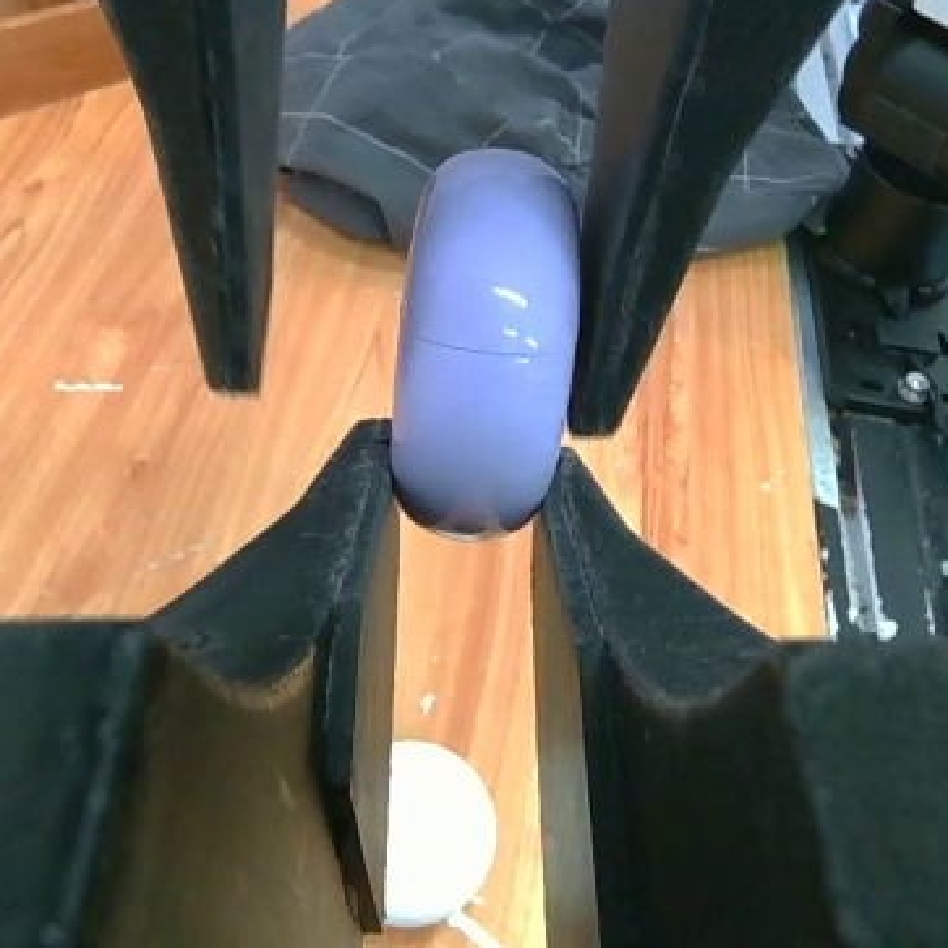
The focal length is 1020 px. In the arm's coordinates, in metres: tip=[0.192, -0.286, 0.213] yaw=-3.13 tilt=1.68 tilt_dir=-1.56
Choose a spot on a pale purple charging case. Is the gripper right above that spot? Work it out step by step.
Pale purple charging case: pixel (489, 319)
Spot straight below the gripper: (468, 457)
Error right in the picture ≈ 0.000 m
Error up in the picture ≈ -0.015 m (as if seen from straight overhead; perspective puts the point's pixel above the landing spot)
Picture right, in the arm's axes = (cos(yaw), sin(yaw)) = (cos(-3.13), sin(-3.13)) = (-1.000, -0.012)
Picture up, in the arm's axes = (-sin(yaw), cos(yaw)) = (0.012, -1.000)
Move = error right × picture right + error up × picture up = 0.000 × (-1.000, -0.012) + (-0.015) × (0.012, -1.000) = (0.000, 0.015) m
Target = tip + move = (0.192, -0.286) + (0.000, 0.015) = (0.192, -0.271) m
Distance to move = √(0.000² + 0.015²) = 0.015 m
Lined up (within 0.02 m)? 0.015 < 0.02, so yes
